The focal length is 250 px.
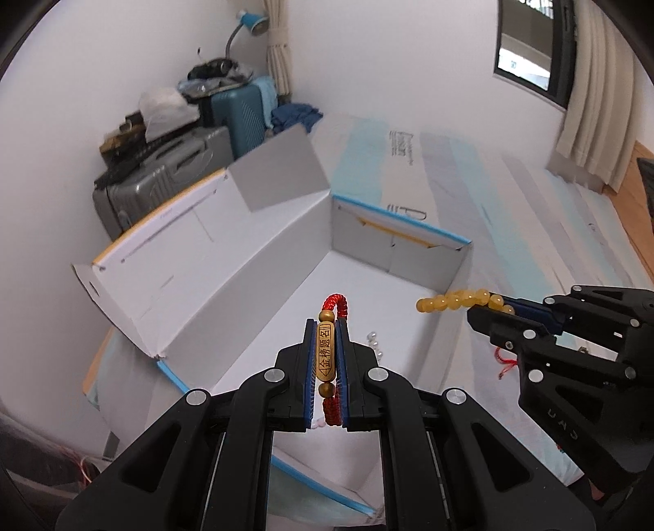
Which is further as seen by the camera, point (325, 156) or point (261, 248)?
point (325, 156)

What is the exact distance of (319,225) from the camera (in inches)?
15.64

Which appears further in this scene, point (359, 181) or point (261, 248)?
point (359, 181)

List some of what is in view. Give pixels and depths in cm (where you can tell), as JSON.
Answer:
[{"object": "open white cardboard box", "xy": [254, 282], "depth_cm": 29.8}, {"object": "red cord bracelet", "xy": [327, 355]}, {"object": "teal suitcase", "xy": [241, 117], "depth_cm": 74.1}]

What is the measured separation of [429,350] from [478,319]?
213 mm

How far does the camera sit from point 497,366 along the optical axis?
0.299 meters

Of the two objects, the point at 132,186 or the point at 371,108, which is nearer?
the point at 132,186

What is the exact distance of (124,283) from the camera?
0.330m

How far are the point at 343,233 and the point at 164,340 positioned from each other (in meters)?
0.322

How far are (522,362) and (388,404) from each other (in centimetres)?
7.3

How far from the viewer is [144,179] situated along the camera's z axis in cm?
44.8

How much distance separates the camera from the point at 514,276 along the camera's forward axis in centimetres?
43.8

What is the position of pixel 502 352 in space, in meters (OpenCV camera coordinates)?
(0.284, 0.135, 0.313)

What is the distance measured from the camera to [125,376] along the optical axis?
0.271m

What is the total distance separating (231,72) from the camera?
69.7 centimetres

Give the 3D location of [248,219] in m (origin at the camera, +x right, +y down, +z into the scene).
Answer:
(-0.165, -0.106, 0.517)

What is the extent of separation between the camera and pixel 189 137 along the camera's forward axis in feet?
2.057

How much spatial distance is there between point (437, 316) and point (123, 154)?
31.80 inches
